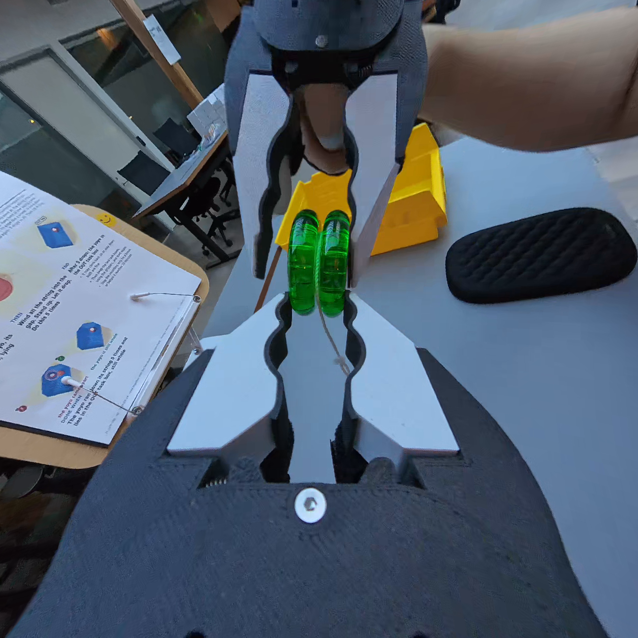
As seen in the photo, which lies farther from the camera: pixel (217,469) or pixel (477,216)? pixel (477,216)
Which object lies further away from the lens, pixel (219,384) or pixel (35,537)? pixel (35,537)
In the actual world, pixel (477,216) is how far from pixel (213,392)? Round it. about 20 inches
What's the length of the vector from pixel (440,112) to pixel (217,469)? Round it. about 12 inches
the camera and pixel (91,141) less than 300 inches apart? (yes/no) yes
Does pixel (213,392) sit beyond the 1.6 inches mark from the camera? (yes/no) yes
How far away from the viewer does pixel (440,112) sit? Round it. about 9 inches
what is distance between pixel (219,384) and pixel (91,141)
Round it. about 219 inches
